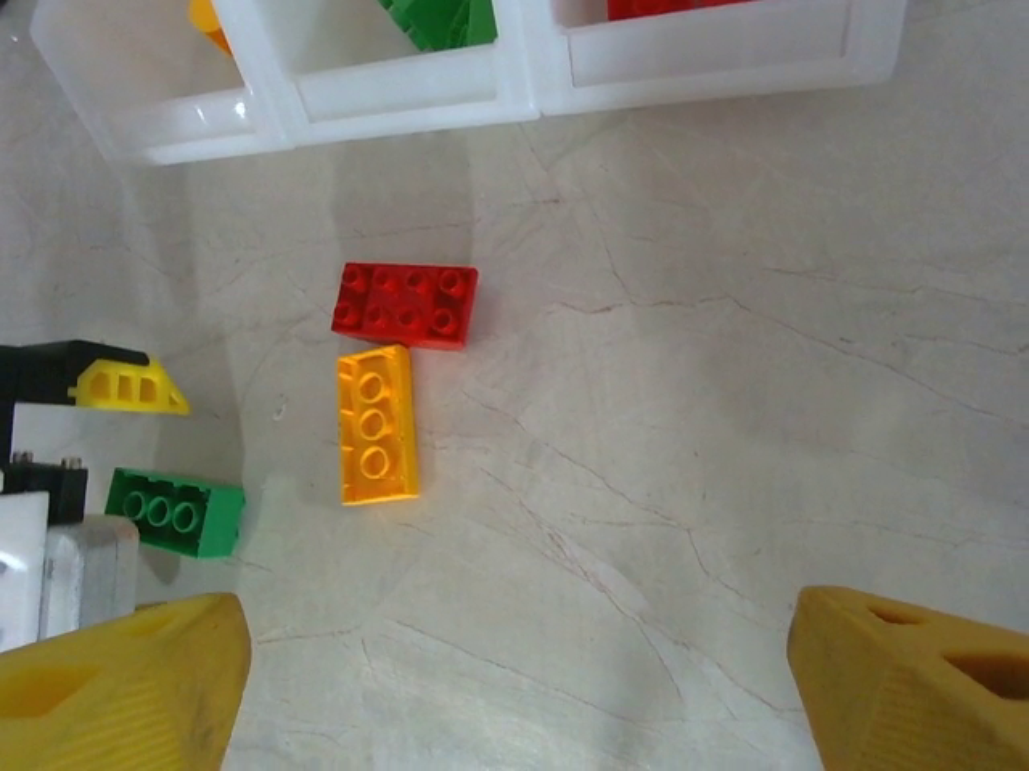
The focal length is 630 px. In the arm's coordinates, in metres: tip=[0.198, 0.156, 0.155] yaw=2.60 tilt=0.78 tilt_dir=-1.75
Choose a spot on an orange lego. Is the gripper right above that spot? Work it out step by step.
Orange lego: pixel (377, 405)
Where the gripper would land: (651, 581)
Offset right in the picture ≈ -0.109 m
Offset up in the picture ≈ 0.072 m
Picture right, in the arm's axes = (cos(yaw), sin(yaw)) = (cos(2.60), sin(2.60)) = (-0.857, 0.516)
Picture up, in the arm's axes = (-sin(yaw), cos(yaw)) = (-0.516, -0.857)
Move = offset right × picture right + offset up × picture up = -0.109 × (-0.857, 0.516) + 0.072 × (-0.516, -0.857) = (0.056, -0.118) m
Goal = tip + move = (0.198, 0.156) + (0.056, -0.118) = (0.254, 0.038) m
Distance to move = √(0.056² + (-0.118)²) = 0.131 m
Lined up (within 0.02 m)? 0.131 ≥ 0.02, so no
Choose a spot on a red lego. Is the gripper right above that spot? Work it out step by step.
Red lego: pixel (415, 305)
Where the gripper would land: (651, 581)
Offset right in the picture ≈ -0.085 m
Offset up in the picture ≈ 0.110 m
Picture right, in the arm's axes = (cos(yaw), sin(yaw)) = (cos(2.60), sin(2.60)) = (-0.857, 0.516)
Picture up, in the arm's axes = (-sin(yaw), cos(yaw)) = (-0.516, -0.857)
Move = offset right × picture right + offset up × picture up = -0.085 × (-0.857, 0.516) + 0.110 × (-0.516, -0.857) = (0.016, -0.138) m
Goal = tip + move = (0.198, 0.156) + (0.016, -0.138) = (0.214, 0.018) m
Distance to move = √(0.016² + (-0.138)²) = 0.139 m
Lined up (within 0.02 m)? 0.139 ≥ 0.02, so no
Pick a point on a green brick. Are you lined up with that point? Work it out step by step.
Green brick: pixel (184, 514)
Where the gripper would land: (651, 581)
Offset right in the picture ≈ -0.204 m
Offset up in the picture ≈ 0.029 m
Picture right, in the arm's axes = (cos(yaw), sin(yaw)) = (cos(2.60), sin(2.60)) = (-0.857, 0.516)
Picture up, in the arm's axes = (-sin(yaw), cos(yaw)) = (-0.516, -0.857)
Move = offset right × picture right + offset up × picture up = -0.204 × (-0.857, 0.516) + 0.029 × (-0.516, -0.857) = (0.160, -0.130) m
Goal = tip + move = (0.198, 0.156) + (0.160, -0.130) = (0.358, 0.026) m
Distance to move = √(0.160² + (-0.130)²) = 0.206 m
Lined up (within 0.02 m)? 0.206 ≥ 0.02, so no
